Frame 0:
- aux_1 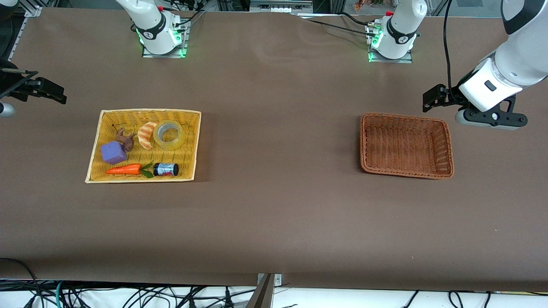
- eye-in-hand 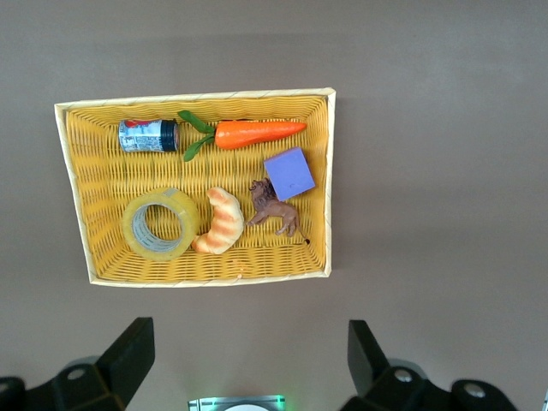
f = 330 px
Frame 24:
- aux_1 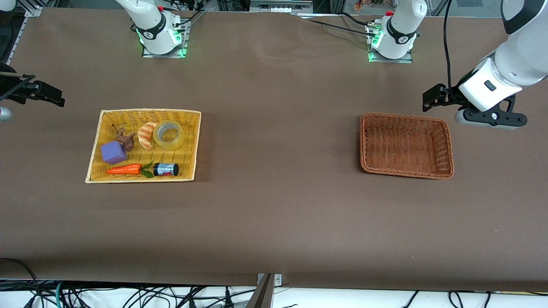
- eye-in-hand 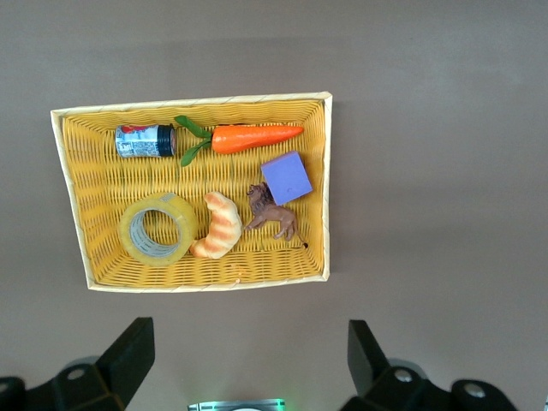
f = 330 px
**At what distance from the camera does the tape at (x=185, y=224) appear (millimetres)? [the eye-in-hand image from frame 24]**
511 mm

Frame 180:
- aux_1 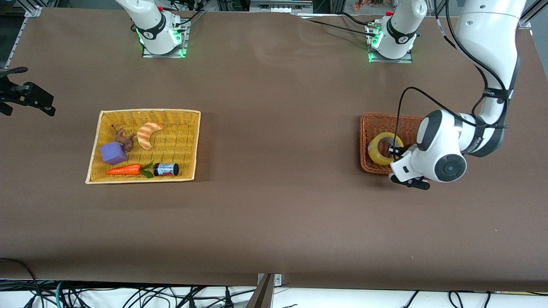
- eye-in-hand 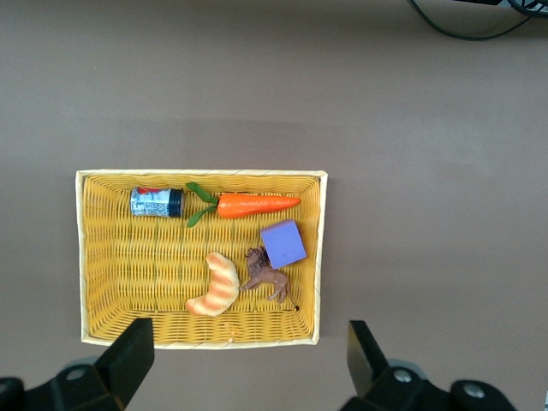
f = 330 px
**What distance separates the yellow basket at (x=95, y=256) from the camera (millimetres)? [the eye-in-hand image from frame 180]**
542 mm

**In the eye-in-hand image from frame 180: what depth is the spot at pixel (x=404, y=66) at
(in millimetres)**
593 mm

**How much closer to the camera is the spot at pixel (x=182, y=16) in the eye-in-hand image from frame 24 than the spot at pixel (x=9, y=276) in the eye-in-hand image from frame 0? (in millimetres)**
94 mm

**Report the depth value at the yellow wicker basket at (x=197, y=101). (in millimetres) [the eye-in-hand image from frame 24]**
457 mm

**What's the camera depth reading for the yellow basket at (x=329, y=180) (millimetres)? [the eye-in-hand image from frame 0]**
497 mm

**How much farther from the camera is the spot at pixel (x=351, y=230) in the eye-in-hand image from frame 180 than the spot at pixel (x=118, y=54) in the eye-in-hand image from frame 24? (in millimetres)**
116 mm

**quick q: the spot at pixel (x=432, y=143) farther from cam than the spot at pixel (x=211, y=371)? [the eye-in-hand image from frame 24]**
nope

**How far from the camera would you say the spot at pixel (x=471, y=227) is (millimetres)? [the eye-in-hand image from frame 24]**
594 mm

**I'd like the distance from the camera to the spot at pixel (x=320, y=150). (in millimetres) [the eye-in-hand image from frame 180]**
595 mm

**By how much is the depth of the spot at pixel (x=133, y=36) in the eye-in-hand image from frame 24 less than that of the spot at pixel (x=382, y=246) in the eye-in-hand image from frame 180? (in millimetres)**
128 mm

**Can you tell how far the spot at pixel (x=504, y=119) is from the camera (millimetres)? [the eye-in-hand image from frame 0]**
551 mm

